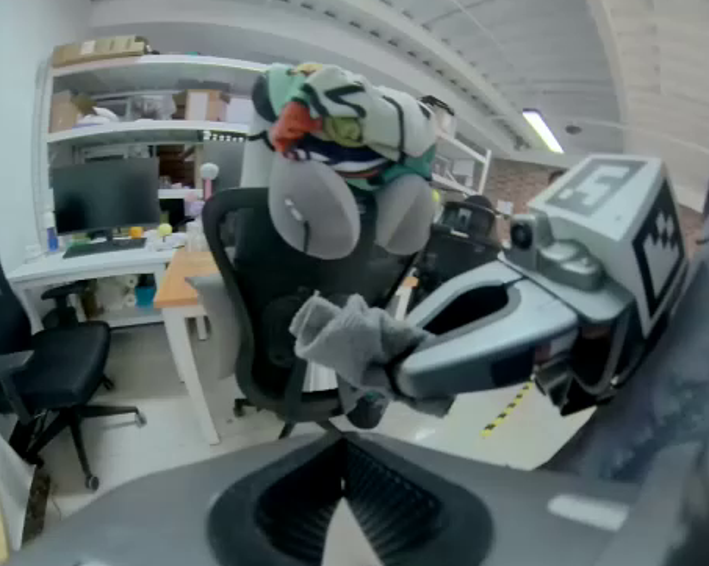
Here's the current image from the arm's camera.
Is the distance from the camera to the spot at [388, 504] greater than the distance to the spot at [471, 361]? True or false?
False.

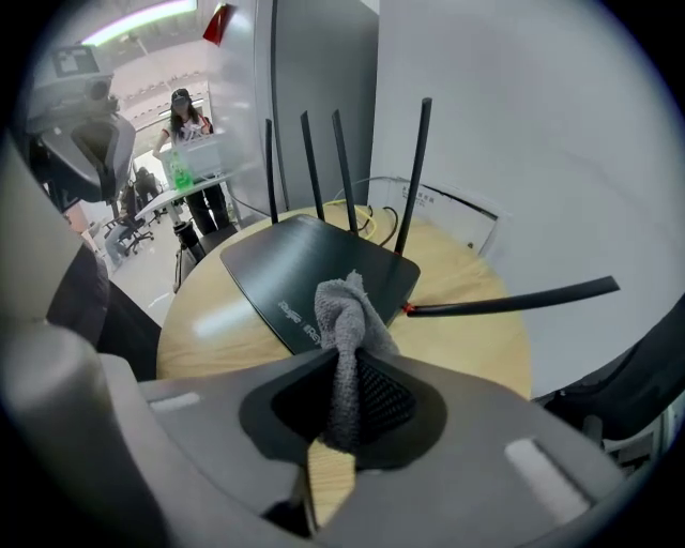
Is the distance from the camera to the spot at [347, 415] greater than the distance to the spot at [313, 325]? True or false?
False.

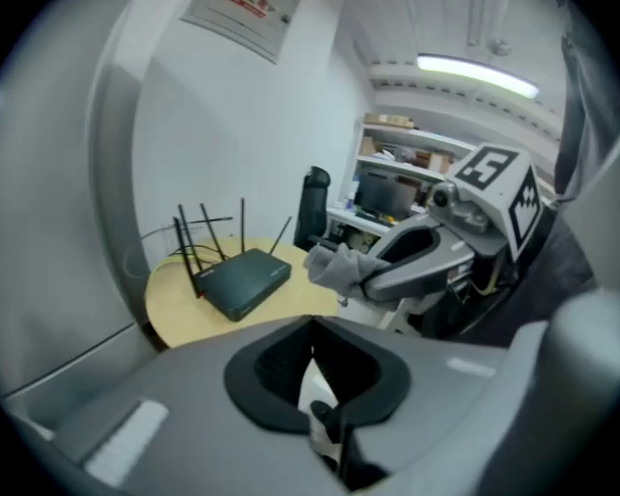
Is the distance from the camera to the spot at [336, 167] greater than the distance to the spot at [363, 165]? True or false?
False.

